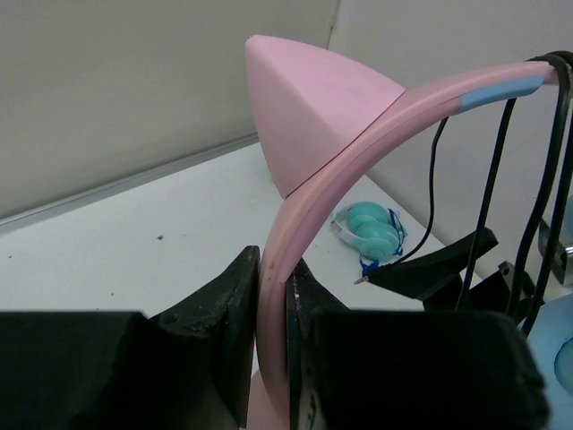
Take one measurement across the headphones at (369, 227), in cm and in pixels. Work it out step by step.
True span ≈ 11.0 cm
Opposite edges: (360, 252), (379, 205)
Apparent span = √((379 - 360)² + (252 - 205)²) = 51 px
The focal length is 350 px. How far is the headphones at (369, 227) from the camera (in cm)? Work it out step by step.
Distance = focal length · true span / apparent span = 350 · 11.0 / 51 = 75.5 cm
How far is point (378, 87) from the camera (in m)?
0.101
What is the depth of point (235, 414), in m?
0.085
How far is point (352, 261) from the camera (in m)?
0.735
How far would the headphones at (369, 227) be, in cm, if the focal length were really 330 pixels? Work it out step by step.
Distance = focal length · true span / apparent span = 330 · 11.0 / 51 = 71.2 cm
